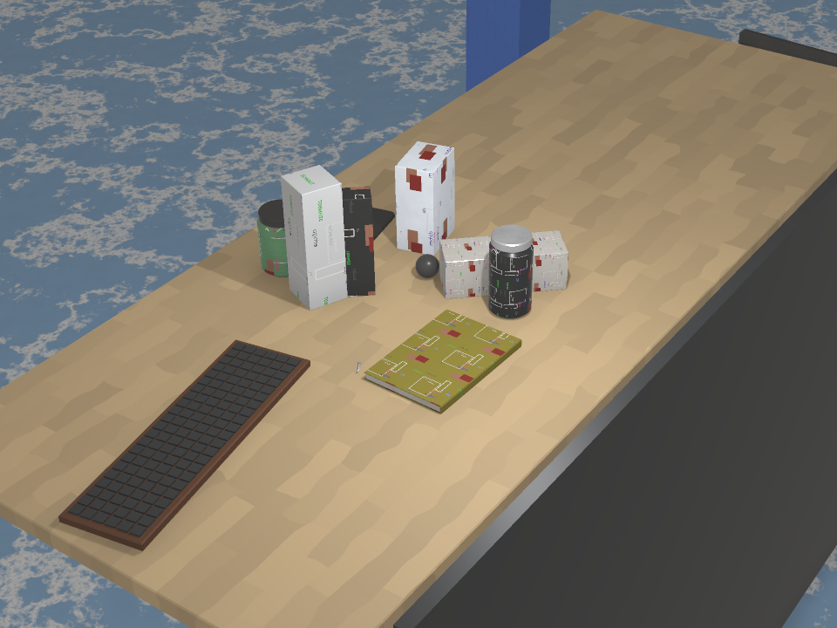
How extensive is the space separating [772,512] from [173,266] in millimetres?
2136

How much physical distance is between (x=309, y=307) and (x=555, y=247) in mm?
403

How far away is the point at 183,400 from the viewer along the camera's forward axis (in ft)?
6.52

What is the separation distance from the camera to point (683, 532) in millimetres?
2074

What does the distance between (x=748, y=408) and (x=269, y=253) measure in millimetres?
797

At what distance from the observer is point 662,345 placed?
7.024 ft

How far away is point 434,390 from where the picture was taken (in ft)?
6.58

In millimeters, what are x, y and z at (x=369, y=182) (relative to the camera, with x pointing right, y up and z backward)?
(-90, 241, -2550)

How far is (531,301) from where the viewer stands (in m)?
2.18

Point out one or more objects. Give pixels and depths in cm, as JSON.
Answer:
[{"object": "box", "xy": [358, 241], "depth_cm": 217.9}, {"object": "book", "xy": [443, 360], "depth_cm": 206.7}]

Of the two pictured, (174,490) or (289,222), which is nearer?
(174,490)

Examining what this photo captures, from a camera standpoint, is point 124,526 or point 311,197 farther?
point 311,197

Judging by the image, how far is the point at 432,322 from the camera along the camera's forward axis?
215.0 centimetres

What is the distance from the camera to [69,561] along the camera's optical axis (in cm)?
306.0

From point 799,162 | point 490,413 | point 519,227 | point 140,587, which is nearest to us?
point 140,587

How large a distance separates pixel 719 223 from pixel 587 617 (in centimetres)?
85.4

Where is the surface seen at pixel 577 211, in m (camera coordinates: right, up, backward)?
(0.280, 0.181, -2.452)

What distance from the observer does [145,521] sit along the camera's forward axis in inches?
70.10
